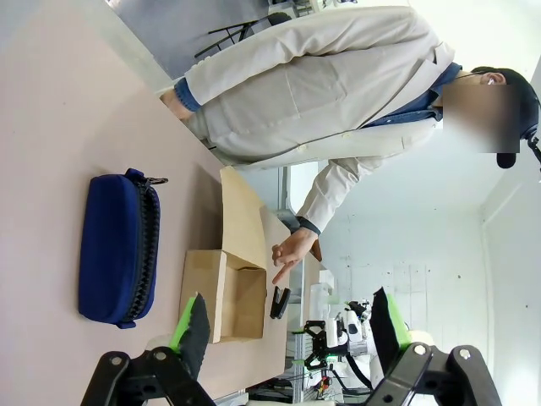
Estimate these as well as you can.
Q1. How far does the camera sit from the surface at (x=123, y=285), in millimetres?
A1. 351 millimetres

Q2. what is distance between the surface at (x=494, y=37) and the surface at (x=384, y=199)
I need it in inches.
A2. 77.1 inches

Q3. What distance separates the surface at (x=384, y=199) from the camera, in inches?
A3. 120.5 inches

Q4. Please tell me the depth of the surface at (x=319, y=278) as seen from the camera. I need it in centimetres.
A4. 233.7 centimetres

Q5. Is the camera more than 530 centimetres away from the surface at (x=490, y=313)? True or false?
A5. False

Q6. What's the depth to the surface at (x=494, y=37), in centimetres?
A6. 151.4 centimetres

